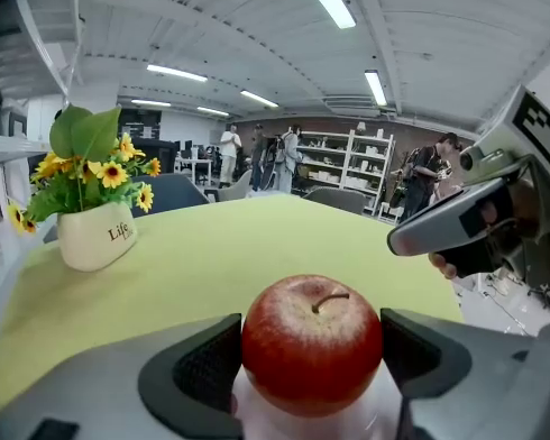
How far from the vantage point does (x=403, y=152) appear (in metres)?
3.24

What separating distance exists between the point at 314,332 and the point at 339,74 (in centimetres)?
413.9

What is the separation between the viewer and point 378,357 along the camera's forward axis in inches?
2.68

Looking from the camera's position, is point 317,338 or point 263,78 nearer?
point 317,338

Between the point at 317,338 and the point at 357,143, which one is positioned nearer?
the point at 317,338

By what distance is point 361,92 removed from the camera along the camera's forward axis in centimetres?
308.7

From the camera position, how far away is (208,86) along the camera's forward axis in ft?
13.48

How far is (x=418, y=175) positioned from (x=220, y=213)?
2.36 m

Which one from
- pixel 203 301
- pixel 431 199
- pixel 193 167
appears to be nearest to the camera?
pixel 203 301

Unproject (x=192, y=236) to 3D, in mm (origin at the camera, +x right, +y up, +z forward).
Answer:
(-145, -27, 292)

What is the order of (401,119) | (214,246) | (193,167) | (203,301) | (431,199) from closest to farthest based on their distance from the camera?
(203,301) → (214,246) → (431,199) → (401,119) → (193,167)

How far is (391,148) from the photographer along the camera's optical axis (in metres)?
3.26

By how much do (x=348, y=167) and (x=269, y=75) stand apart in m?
2.92

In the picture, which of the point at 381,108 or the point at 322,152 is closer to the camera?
the point at 381,108

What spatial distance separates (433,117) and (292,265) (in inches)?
198.50

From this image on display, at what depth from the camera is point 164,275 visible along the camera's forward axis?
0.19 meters

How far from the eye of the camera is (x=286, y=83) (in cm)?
355.2

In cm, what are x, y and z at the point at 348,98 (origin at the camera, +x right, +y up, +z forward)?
(165.3, 302.1, 339.5)

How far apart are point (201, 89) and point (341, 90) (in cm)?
388.3

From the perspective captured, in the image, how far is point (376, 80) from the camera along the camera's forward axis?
194.5 cm

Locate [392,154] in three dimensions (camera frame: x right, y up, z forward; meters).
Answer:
(2.802, 1.685, 3.406)

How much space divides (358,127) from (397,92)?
1.33 metres

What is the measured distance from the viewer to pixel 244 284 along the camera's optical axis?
192 millimetres
